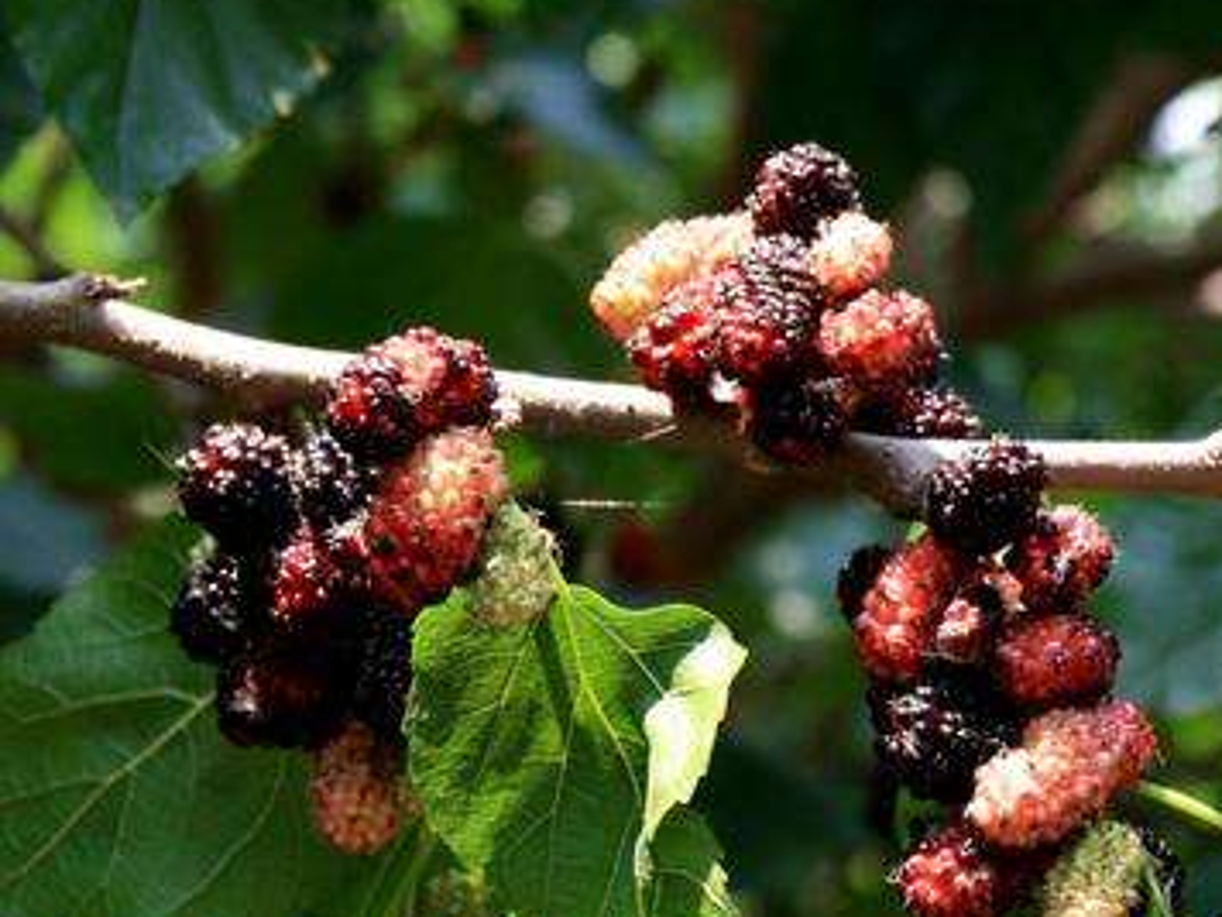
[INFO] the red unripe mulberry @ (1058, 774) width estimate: 10 mm
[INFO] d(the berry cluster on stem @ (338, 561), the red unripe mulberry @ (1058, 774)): 72 mm
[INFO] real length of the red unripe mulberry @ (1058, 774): 19 mm
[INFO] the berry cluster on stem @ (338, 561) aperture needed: 32 mm
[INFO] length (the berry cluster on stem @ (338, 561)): 49 mm
